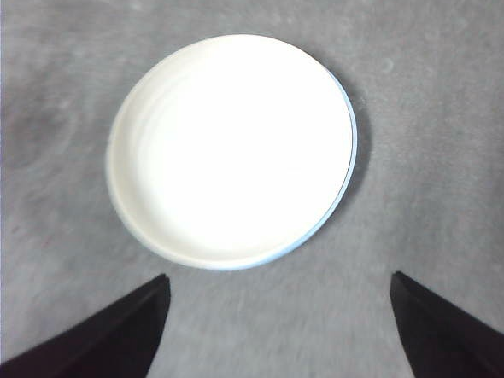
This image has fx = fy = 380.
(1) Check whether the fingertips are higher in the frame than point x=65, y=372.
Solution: yes
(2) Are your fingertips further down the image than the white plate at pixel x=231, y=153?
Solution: yes
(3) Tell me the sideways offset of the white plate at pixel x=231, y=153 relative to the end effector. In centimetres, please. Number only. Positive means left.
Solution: 4.4
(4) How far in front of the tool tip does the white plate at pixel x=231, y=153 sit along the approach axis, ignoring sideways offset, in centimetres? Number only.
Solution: 23.1
